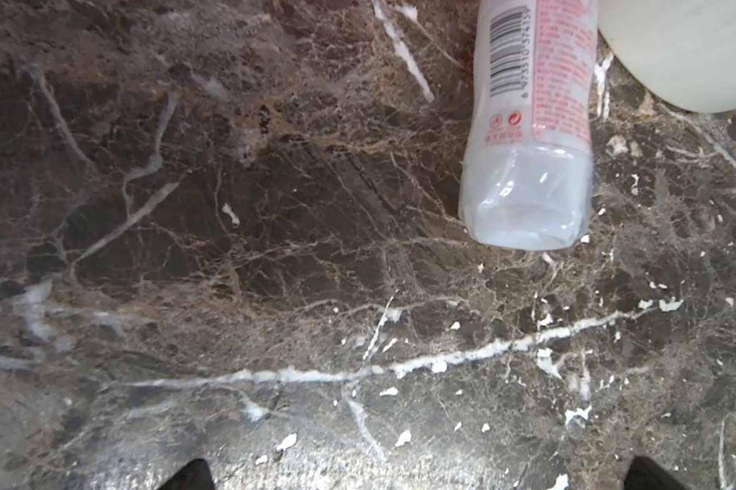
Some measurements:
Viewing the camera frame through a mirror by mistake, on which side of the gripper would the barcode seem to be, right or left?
left
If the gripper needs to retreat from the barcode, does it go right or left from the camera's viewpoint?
left
